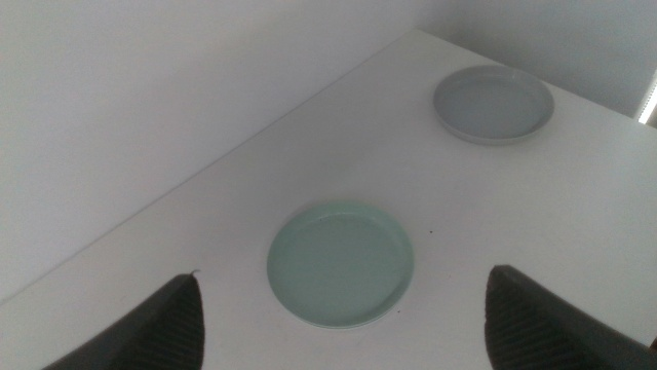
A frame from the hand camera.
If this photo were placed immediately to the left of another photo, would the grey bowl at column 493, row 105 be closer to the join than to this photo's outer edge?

yes

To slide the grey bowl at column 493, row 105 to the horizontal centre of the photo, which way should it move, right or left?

left

